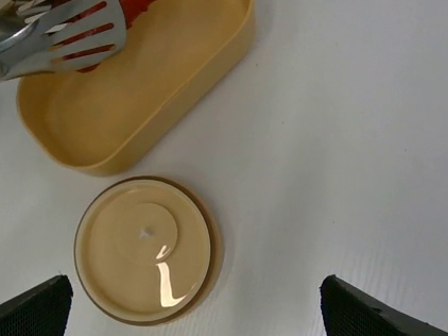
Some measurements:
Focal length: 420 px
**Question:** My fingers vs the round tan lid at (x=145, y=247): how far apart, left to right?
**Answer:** 3.9 centimeters left

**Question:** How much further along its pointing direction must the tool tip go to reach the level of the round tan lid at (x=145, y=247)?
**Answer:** 10.7 centimeters

